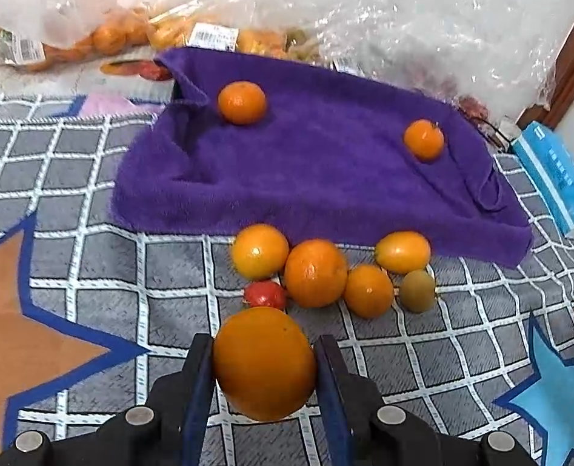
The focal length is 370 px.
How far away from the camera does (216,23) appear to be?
0.379 metres

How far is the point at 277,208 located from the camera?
0.232m

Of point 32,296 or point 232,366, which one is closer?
point 232,366

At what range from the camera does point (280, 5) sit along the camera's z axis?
38.6 cm

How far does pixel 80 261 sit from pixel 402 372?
0.682ft

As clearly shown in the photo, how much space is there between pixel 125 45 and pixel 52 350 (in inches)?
14.31

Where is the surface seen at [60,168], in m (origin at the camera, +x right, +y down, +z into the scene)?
(-0.166, -0.050, 0.238)

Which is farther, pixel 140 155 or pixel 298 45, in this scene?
pixel 298 45

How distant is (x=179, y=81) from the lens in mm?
284

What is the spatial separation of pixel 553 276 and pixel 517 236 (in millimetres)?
79

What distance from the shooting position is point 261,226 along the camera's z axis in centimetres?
22.1

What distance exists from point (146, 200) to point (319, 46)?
0.297 meters

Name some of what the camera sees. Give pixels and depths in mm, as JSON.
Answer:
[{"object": "small greenish fruit", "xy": [419, 289], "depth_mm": 239}, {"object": "small red fruit", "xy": [264, 296], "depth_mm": 203}, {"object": "grey checked blanket", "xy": [40, 169], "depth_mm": 232}, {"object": "purple towel", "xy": [318, 157], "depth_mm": 320}]

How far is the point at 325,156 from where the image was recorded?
32.3cm

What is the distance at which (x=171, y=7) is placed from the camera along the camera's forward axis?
36.0 cm

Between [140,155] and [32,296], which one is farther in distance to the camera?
[140,155]

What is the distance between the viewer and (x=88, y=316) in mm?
177

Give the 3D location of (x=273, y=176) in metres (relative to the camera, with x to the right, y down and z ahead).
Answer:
(-0.010, -0.044, 0.288)
